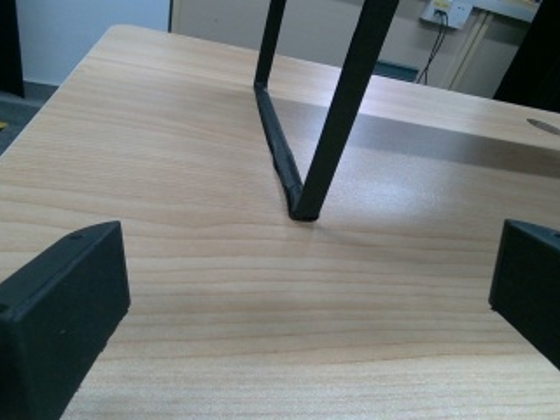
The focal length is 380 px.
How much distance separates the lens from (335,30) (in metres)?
1.420

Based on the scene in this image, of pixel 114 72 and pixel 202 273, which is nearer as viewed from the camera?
pixel 202 273

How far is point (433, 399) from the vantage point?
6.08 inches

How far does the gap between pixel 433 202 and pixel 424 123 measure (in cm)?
18.4

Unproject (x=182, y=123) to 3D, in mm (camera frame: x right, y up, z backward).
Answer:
(-78, 69, -301)

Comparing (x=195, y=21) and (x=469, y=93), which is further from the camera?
(x=469, y=93)

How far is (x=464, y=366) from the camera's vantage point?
0.172 meters

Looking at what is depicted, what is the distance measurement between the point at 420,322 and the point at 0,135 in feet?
4.750

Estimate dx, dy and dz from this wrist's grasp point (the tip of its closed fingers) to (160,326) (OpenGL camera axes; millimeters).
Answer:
(-54, -40, -38)

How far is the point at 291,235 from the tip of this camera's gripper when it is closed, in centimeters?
10.8

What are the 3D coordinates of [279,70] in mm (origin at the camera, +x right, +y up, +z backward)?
(-1, 174, -476)

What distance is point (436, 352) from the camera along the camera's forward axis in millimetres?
175

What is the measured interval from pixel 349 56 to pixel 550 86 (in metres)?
1.586

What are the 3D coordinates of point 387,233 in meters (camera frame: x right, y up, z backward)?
(0.069, -0.015, -0.245)

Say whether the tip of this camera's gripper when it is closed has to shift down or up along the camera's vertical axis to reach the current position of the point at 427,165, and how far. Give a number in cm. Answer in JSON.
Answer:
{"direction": "up", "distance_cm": 4.8}

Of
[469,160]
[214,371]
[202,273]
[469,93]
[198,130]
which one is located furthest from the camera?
[469,93]

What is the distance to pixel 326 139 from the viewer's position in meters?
0.203

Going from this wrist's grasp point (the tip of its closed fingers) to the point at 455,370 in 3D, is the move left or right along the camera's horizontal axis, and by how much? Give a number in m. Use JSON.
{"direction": "right", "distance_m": 0.072}

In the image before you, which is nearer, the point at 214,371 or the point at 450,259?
the point at 214,371

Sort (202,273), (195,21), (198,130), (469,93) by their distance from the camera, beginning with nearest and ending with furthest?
(202,273)
(198,130)
(195,21)
(469,93)

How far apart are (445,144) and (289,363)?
13.03 inches

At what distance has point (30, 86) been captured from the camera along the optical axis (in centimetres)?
139.7

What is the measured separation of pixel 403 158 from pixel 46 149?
0.935ft

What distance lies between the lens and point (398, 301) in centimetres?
19.7

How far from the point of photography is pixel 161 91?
33.9cm

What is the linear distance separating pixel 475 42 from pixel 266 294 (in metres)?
1.700

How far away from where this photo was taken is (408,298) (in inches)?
7.89
